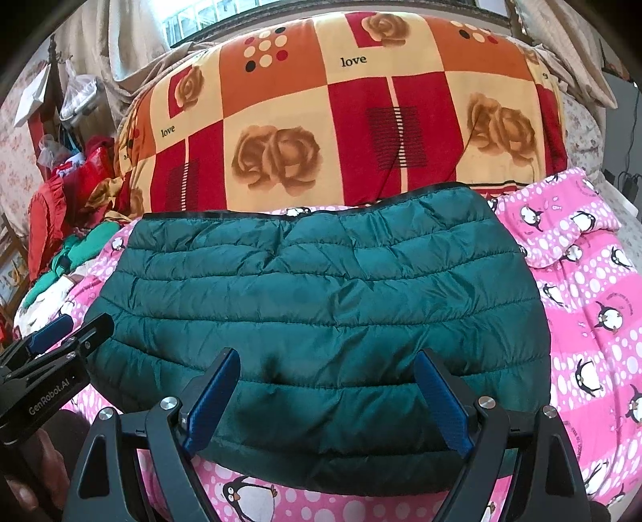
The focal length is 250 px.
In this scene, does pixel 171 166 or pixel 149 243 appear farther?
pixel 171 166

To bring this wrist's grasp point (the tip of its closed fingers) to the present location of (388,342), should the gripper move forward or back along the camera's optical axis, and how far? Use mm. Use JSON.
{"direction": "forward", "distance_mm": 19}

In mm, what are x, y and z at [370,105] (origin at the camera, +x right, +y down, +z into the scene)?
(94, -359, 396)

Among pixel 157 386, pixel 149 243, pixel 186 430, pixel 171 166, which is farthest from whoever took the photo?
pixel 171 166

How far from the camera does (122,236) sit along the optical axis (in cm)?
46.6

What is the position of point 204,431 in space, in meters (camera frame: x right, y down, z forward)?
(-0.042, 0.052, 0.069)

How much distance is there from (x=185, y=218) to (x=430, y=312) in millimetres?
273

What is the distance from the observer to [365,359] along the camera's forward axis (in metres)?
0.144

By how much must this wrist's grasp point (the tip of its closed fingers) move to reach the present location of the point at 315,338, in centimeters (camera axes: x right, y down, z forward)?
(-0.6, -0.2, 2.5)

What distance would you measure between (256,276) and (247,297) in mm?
21

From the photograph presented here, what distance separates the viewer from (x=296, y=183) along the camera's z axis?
469 millimetres

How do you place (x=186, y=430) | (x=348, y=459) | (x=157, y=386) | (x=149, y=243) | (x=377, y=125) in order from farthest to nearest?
(x=377, y=125), (x=149, y=243), (x=157, y=386), (x=348, y=459), (x=186, y=430)

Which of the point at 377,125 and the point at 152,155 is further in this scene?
the point at 152,155

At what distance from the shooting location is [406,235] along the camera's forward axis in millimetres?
213

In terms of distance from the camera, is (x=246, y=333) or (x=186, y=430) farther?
(x=246, y=333)

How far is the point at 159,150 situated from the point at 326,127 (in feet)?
1.634

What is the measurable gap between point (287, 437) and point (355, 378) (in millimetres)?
54

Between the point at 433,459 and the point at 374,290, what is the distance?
124mm

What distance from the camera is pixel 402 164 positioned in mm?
421

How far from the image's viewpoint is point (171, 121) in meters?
0.479

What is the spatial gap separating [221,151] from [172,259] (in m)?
0.390

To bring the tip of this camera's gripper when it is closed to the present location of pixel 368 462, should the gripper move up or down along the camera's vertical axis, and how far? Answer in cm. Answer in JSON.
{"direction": "down", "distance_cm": 6.6}

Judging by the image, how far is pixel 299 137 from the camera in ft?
1.451

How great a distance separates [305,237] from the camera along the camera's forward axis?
22.5 centimetres

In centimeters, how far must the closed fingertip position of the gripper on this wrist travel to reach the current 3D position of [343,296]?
5.4

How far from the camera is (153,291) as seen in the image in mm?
211

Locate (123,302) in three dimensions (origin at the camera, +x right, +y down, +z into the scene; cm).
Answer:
(-22.6, 2.0, 21.2)
